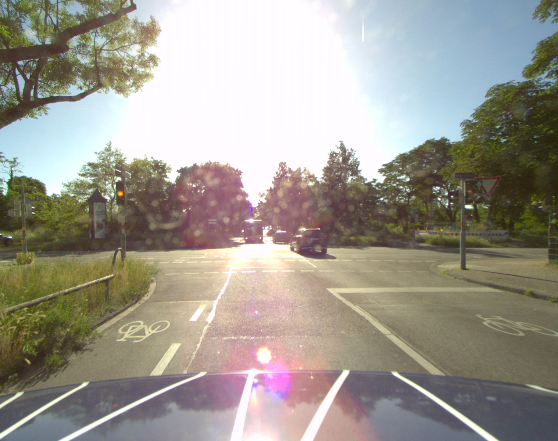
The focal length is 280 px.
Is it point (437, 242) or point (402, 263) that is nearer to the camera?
point (402, 263)

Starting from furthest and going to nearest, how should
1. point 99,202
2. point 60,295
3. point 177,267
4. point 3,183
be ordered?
point 3,183 > point 99,202 > point 177,267 > point 60,295

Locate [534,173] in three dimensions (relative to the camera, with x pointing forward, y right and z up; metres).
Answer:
(11.33, 9.30, 1.68)

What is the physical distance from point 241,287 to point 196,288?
1.29 meters

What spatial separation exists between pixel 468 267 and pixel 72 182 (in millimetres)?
40417

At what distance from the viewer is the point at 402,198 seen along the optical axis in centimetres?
5559

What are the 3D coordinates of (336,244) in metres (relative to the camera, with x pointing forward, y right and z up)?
(24.44, 4.76, -2.12)

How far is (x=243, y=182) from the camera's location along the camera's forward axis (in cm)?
4658

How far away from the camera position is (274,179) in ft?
189

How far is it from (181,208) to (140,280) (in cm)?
3359

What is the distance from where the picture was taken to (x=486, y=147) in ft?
38.6

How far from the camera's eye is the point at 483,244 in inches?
945

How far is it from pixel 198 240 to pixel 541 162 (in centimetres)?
2312

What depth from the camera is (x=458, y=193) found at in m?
10.9

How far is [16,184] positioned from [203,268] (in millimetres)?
46908

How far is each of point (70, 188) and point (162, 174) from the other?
11719 mm

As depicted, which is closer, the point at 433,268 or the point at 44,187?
the point at 433,268

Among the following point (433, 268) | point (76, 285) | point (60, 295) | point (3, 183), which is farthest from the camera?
point (3, 183)

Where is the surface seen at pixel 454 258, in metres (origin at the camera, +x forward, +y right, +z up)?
(13.99, 8.20, -1.84)

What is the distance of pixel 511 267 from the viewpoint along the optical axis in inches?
384

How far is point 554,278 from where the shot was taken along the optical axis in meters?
7.68

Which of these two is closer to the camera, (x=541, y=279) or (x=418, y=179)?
(x=541, y=279)

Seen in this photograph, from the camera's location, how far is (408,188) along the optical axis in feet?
157
